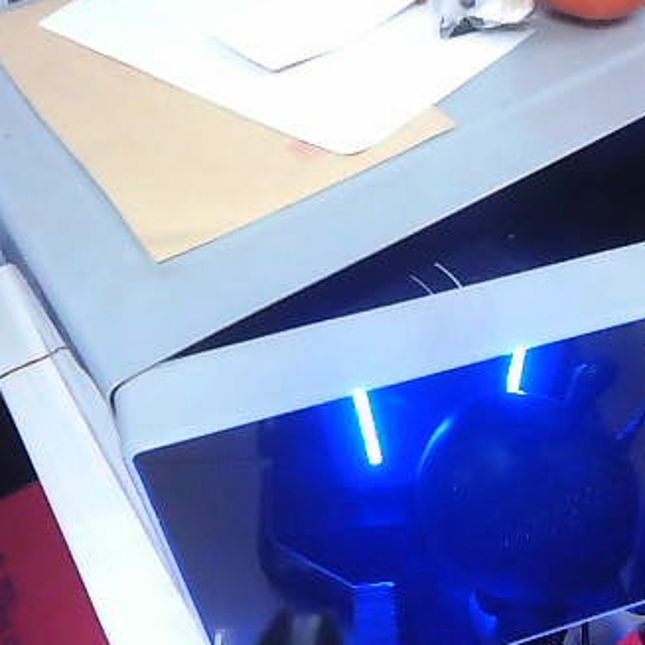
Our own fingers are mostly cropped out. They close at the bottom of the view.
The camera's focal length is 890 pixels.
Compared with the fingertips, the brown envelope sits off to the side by 7.9 cm to the left.
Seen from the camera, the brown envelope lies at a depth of 37.6 cm.
